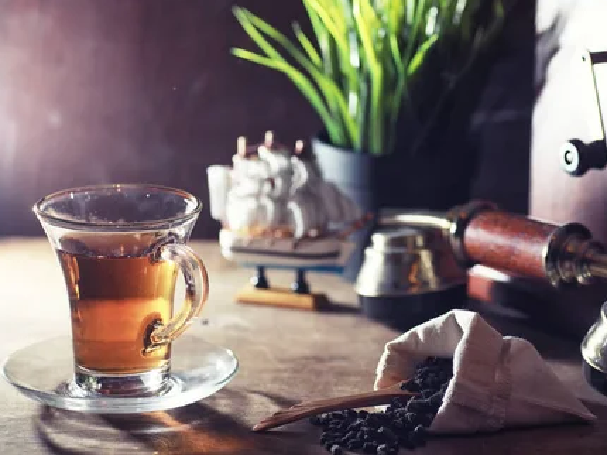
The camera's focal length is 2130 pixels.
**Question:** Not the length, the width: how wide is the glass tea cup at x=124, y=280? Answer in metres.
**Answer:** Probably around 0.078m.

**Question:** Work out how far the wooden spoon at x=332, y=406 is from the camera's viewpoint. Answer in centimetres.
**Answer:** Close to 114.8cm.

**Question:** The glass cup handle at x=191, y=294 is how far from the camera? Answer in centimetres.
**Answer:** Roughly 116.7cm.

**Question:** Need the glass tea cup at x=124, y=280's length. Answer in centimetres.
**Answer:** 11.7cm.

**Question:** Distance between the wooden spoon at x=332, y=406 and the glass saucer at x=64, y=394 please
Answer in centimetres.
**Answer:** ~14.8cm

